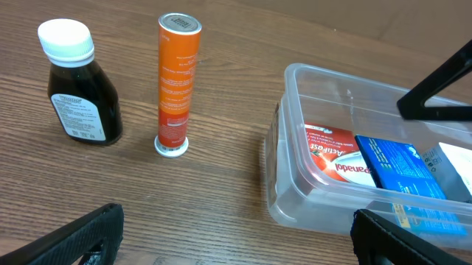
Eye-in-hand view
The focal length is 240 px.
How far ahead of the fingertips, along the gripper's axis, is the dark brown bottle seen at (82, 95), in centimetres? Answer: 10.6
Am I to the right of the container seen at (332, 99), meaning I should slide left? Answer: no
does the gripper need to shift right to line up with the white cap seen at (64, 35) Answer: no
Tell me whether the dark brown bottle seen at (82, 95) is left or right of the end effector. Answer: left
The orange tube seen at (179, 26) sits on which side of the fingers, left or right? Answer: left
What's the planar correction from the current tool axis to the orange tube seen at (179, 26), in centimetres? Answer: left by 3.6, then up by 6.6
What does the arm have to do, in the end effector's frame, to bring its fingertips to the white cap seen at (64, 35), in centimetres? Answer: left by 11.3, then up by 6.1, then forward by 9.8
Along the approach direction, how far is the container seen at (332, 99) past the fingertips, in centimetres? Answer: 16.9
